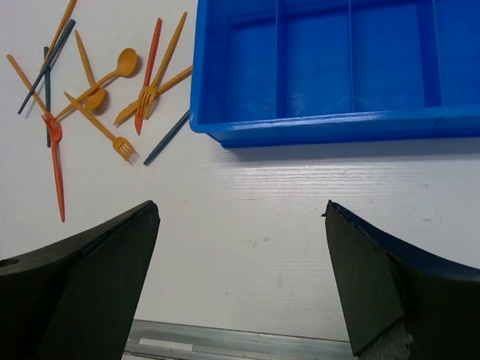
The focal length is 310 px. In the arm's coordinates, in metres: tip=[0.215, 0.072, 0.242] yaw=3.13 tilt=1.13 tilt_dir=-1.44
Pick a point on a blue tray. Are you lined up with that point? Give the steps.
Blue tray: pixel (304, 60)
Where the gripper would land, going straight down: (305, 229)
Offset right in the image: about 0.005 m
Offset up in the image: about 0.216 m
Image right, in the arm's axes = (cos(yaw), sin(yaw)) = (cos(3.13), sin(3.13)) = (-1.000, 0.012)
Image up, in the arm's axes = (-sin(yaw), cos(yaw)) = (-0.012, -1.000)
Move = offset right * image right + offset up * image up = 0.005 * (-1.000, 0.012) + 0.216 * (-0.012, -1.000) = (-0.008, -0.216) m
Goal = tip + move = (0.215, 0.072) + (-0.008, -0.216) = (0.207, -0.144) m
Length of the move = sqrt((-0.008)^2 + (-0.216)^2) = 0.216 m
Lined up (within 0.02 m)? 0.216 >= 0.02, so no
